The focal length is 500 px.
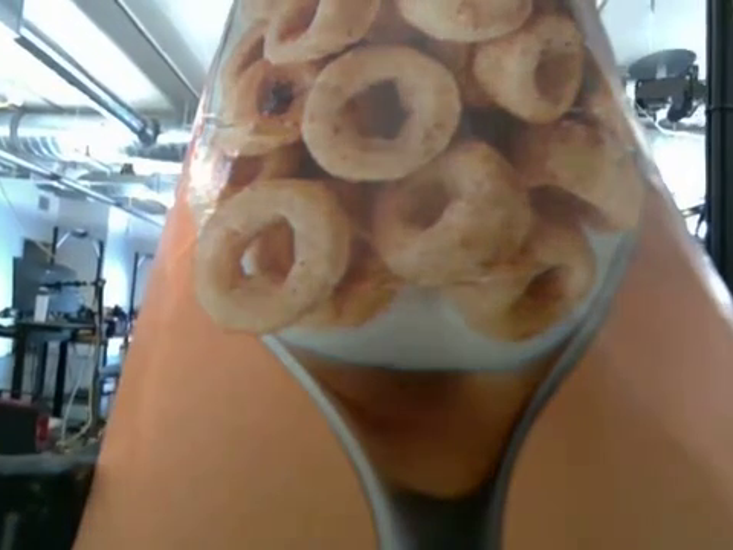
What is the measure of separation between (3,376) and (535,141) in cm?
464.8

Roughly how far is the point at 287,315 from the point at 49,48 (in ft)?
13.319

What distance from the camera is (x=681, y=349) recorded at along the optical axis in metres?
0.062

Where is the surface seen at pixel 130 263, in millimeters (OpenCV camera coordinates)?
(-2280, -110, 4581)

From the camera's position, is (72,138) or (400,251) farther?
(72,138)

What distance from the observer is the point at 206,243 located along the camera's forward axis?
65 millimetres

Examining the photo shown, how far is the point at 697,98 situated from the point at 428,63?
404.4 centimetres

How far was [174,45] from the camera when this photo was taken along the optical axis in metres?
3.386

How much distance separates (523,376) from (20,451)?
421.6 cm

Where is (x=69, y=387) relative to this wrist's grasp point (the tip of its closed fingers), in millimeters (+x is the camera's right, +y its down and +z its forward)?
(-2297, 848, 3494)

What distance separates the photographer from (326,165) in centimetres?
6.7

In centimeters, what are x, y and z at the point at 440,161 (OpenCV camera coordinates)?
(1.0, -1.5, 6.7)

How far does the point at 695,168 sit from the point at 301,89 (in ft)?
14.852

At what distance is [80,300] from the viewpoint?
3.797 m

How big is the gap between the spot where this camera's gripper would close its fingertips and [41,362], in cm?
435.1

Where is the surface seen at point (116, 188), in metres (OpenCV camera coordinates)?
(-2.430, -0.839, 4.602)

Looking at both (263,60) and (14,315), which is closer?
(263,60)

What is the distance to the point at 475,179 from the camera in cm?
6.6

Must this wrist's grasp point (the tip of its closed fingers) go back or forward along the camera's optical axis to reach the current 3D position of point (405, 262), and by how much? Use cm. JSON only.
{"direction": "back", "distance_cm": 4.7}

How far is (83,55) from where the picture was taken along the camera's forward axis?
3416 millimetres

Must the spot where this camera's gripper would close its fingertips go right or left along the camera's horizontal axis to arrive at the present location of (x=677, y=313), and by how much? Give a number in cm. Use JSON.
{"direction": "right", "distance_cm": 3.8}

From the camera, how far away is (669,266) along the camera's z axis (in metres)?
0.066

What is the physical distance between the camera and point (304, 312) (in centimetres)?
6.2

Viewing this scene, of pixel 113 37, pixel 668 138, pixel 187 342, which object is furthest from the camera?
pixel 668 138

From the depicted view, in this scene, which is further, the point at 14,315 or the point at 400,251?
the point at 14,315

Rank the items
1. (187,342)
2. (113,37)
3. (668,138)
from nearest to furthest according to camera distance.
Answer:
(187,342) < (113,37) < (668,138)
